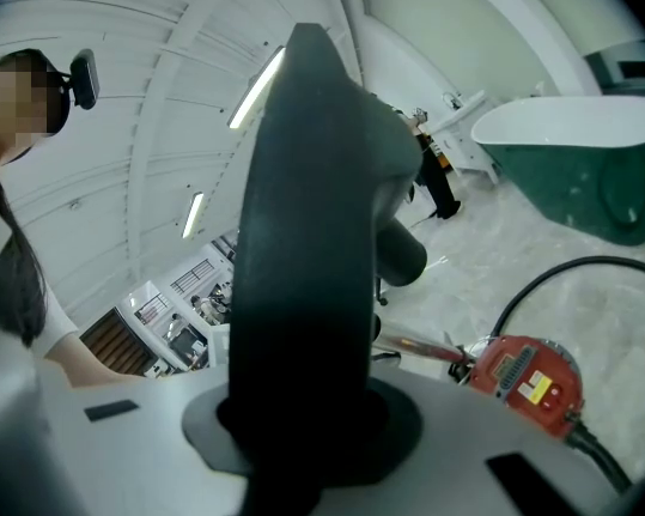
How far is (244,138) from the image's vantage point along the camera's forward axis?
264.3 centimetres

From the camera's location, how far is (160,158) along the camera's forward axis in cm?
158.0

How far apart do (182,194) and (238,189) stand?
160.8cm

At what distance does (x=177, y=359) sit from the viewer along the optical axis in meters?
2.75

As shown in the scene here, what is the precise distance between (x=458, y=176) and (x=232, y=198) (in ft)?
15.02

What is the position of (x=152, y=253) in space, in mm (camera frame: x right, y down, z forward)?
(-3395, -108, 2738)

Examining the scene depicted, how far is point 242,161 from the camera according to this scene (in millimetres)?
3167

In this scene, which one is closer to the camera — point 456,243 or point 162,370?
point 456,243

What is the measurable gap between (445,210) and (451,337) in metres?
1.41

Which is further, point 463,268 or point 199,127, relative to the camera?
point 199,127

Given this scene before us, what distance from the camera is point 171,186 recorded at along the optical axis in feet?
6.93

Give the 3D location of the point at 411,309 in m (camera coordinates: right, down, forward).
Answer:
(0.642, 0.367, 1.218)

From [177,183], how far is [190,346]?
3.12m

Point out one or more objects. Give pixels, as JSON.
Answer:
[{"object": "black nozzle", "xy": [308, 229]}]

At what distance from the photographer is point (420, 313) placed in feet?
3.71

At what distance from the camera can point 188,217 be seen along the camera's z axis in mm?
2677

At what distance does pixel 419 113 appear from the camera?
135.5 cm

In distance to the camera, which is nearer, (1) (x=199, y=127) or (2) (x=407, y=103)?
(1) (x=199, y=127)
